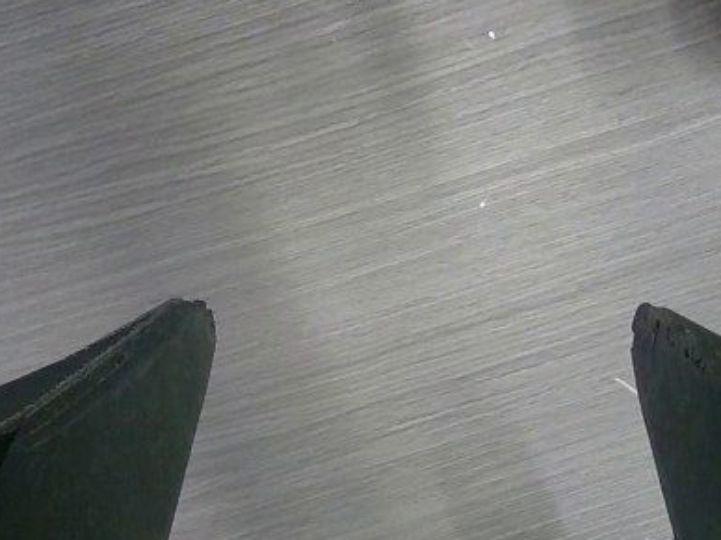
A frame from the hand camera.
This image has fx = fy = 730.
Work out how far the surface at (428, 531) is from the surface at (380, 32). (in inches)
9.9in
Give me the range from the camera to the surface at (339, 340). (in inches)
13.5in
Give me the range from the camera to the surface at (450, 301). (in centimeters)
33.6cm
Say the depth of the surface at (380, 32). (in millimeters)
292mm
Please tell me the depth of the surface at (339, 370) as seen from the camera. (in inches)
13.8in
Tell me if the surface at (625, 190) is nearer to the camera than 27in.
yes
